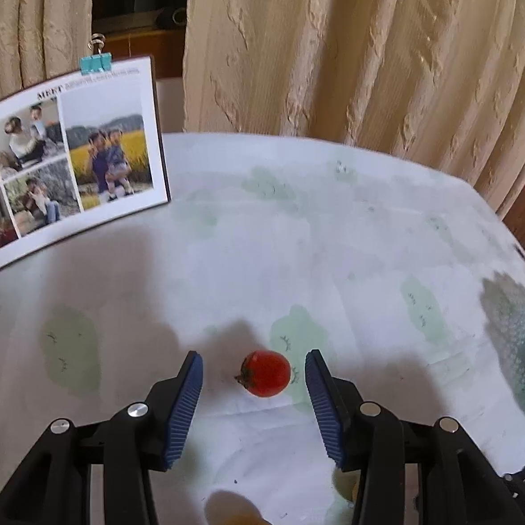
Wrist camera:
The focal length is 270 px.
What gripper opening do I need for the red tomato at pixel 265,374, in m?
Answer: 0.028 m
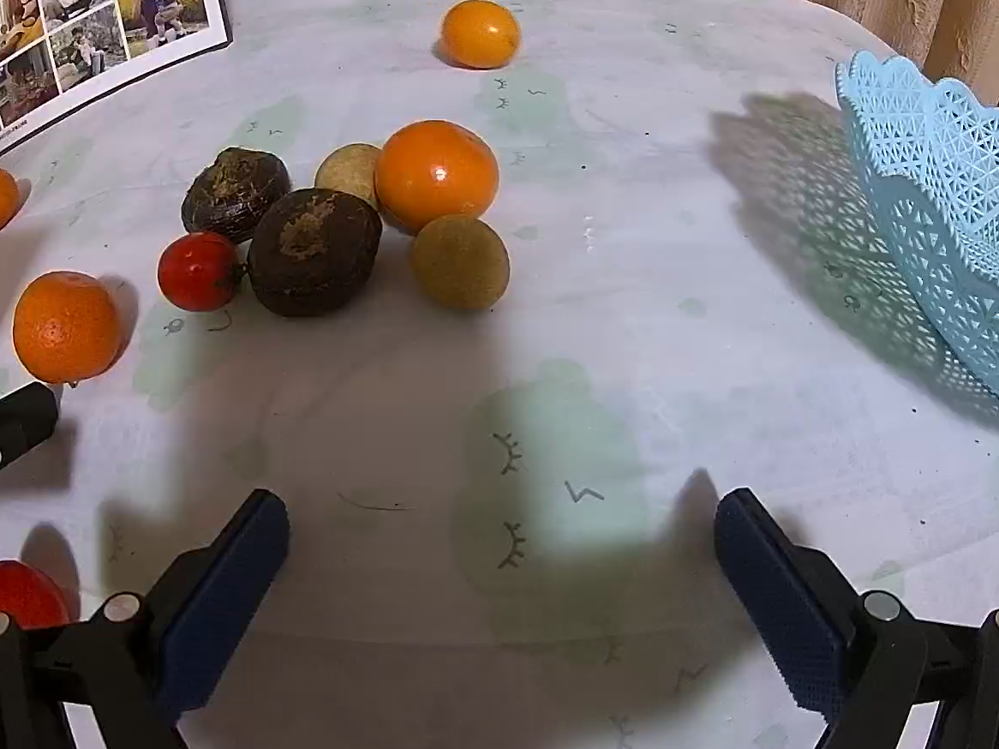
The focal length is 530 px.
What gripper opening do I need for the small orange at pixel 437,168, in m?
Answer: 0.036 m
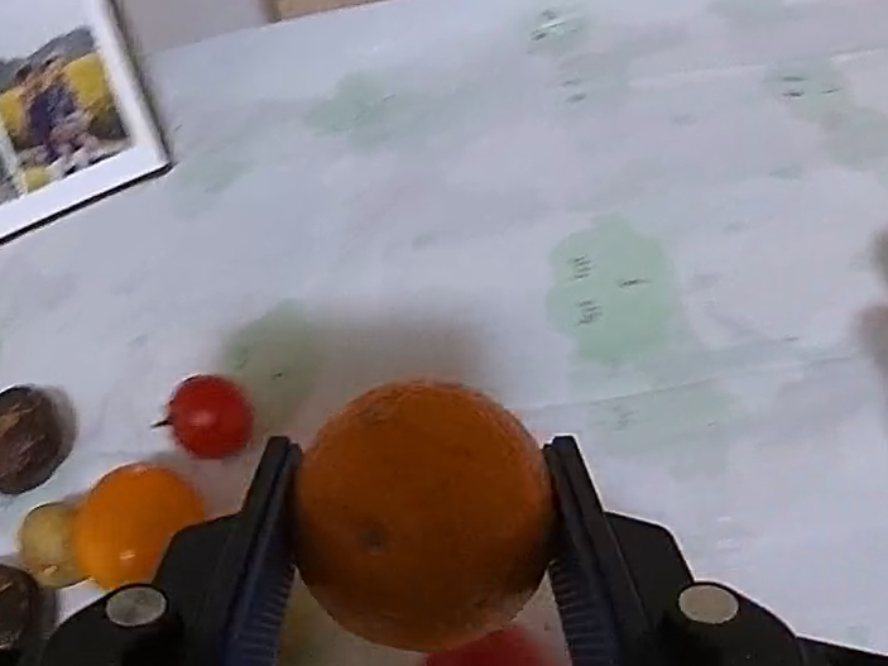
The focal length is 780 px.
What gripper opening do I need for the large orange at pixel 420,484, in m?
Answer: 0.034 m
